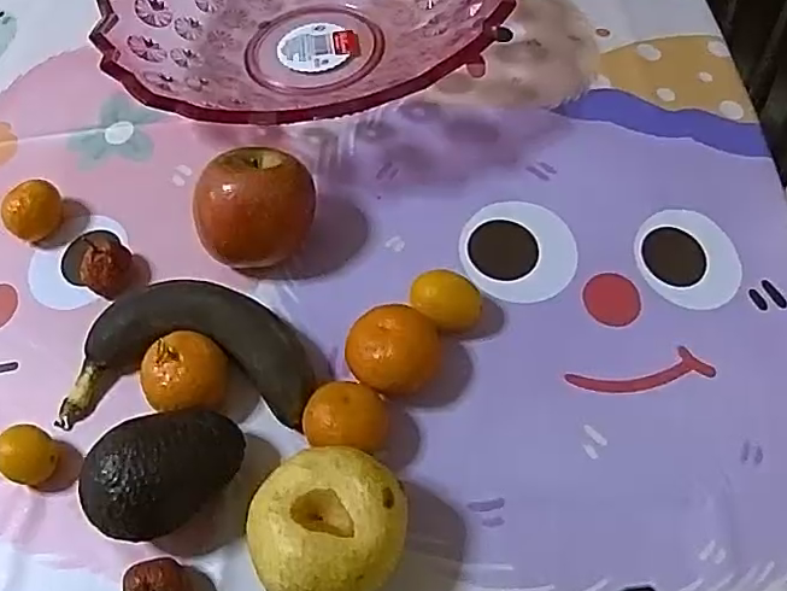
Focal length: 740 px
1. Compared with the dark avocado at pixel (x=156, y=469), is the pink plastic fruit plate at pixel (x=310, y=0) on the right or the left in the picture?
right
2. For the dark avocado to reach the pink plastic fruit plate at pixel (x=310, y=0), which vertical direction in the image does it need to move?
up
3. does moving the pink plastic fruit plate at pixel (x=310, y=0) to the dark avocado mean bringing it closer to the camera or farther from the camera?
closer
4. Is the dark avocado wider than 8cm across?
no
